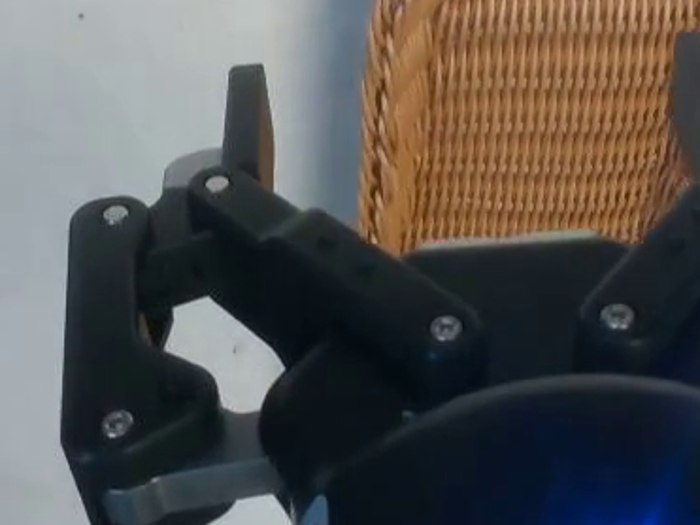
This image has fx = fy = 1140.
range to the wicker basket near column 397, row 80 (inches)	19.0
the surface at column 589, row 195 depth (from camera) (inches)	22.9
distant one of the surface at column 17, row 187, the surface at column 250, row 340	surface at column 250, row 340
the surface at column 127, row 184 camera depth (inches)	22.3
depth reading for the surface at column 497, row 127 (inches)	21.5
